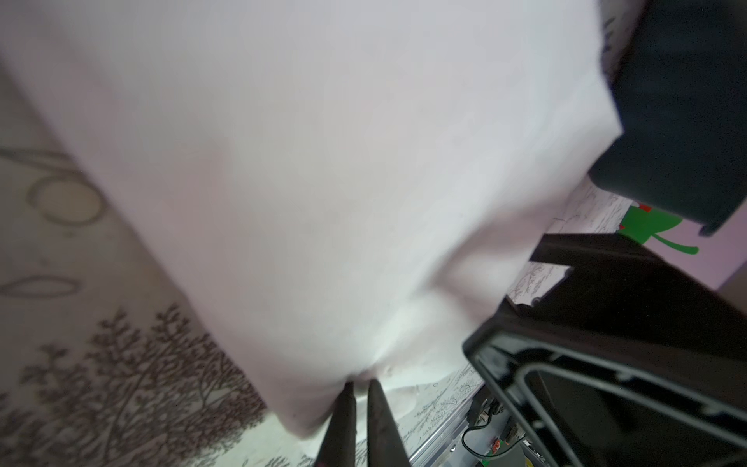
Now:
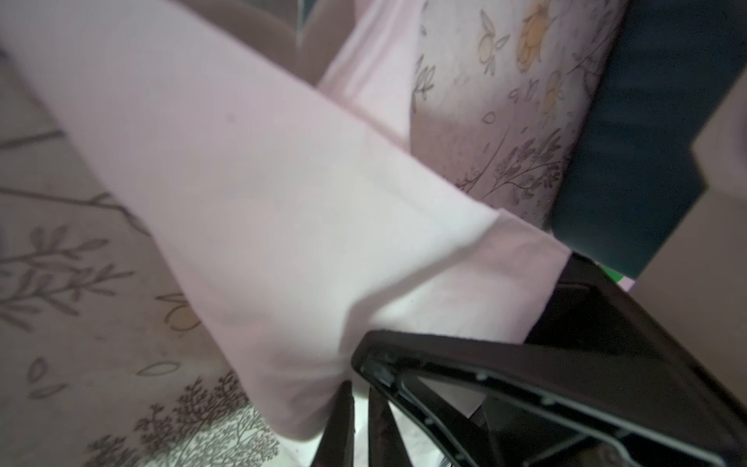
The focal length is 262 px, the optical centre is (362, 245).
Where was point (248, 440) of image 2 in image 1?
[219, 403]
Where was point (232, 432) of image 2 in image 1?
[192, 391]
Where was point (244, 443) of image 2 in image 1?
[213, 407]
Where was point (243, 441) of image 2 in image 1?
[211, 404]
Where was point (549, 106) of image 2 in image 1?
out of view
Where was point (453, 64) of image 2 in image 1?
out of view
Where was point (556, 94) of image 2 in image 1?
out of view
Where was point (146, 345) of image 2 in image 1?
[0, 242]
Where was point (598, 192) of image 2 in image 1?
[656, 107]
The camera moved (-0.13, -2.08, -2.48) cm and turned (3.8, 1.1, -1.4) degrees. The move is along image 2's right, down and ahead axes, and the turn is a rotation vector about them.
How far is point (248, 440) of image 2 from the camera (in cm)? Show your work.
In image 1: (219, 403)
Lens distortion: small, but non-square pixels can throw off triangulation
Depth by eye ≈ 9.3 cm
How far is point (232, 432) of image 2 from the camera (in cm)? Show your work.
In image 1: (192, 391)
Lens distortion: small, but non-square pixels can throw off triangulation
Depth by eye ≈ 8.7 cm
